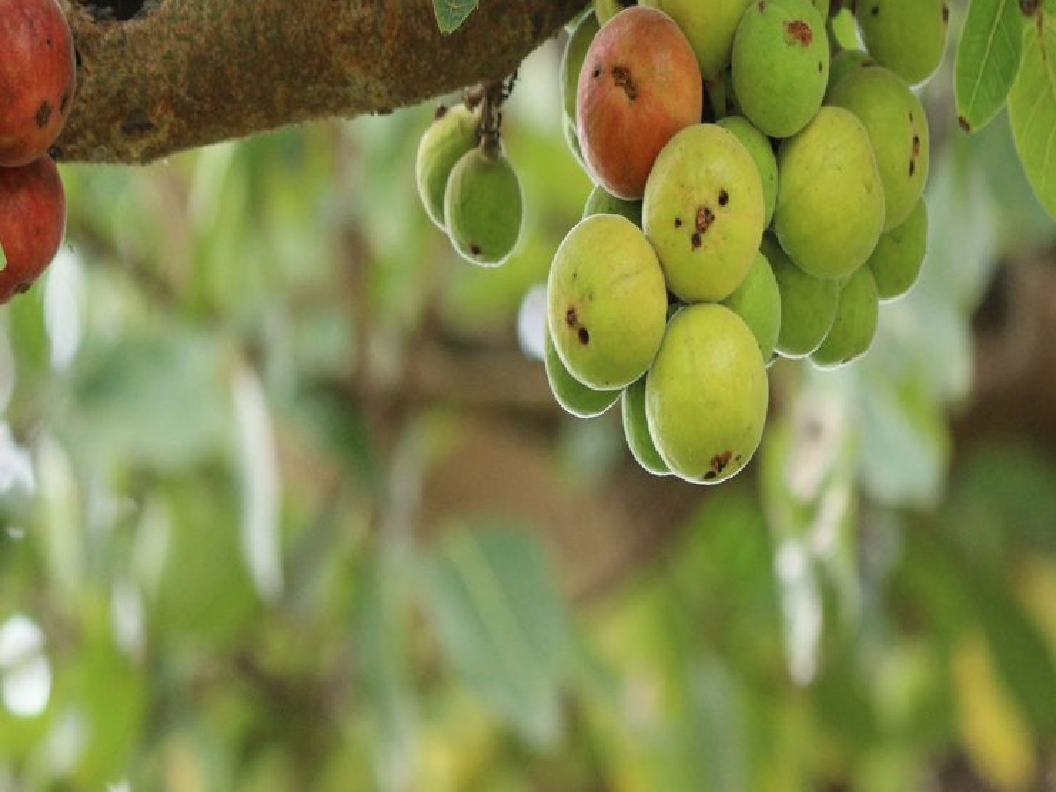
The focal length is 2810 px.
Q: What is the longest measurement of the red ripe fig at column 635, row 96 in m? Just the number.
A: 0.035
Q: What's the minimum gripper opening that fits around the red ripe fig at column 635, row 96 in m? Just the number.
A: 0.023
